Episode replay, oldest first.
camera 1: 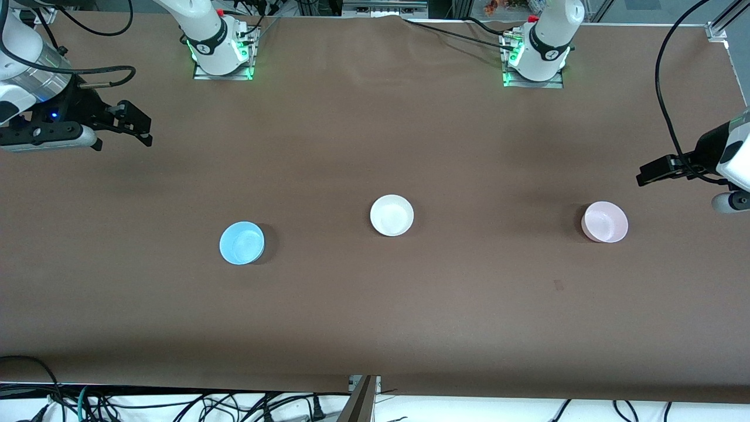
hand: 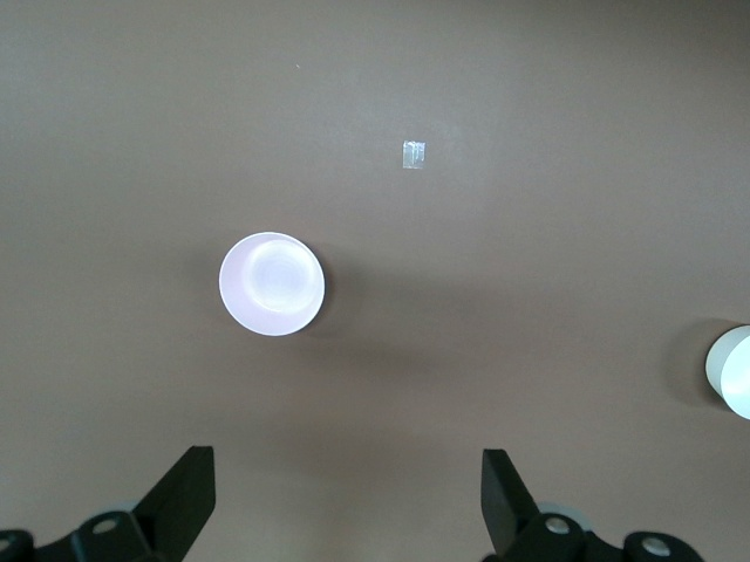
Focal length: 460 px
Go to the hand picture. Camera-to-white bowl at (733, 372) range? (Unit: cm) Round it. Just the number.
54
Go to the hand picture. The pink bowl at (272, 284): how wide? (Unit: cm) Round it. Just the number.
13
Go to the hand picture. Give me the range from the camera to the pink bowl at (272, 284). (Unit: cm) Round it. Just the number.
56
